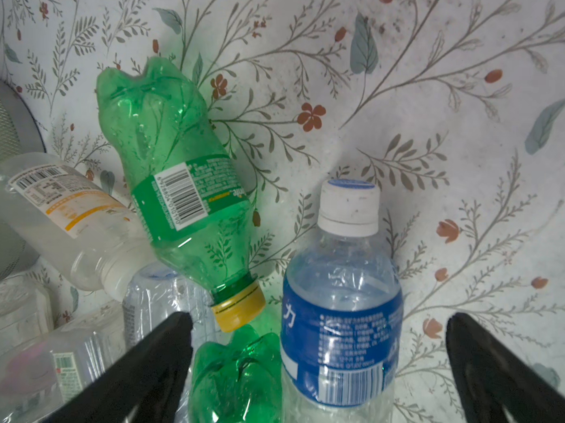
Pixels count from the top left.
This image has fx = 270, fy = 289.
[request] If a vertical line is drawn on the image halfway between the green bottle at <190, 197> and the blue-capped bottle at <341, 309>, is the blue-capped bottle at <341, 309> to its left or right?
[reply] Right
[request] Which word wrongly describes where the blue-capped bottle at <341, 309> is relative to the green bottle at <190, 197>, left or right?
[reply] Left
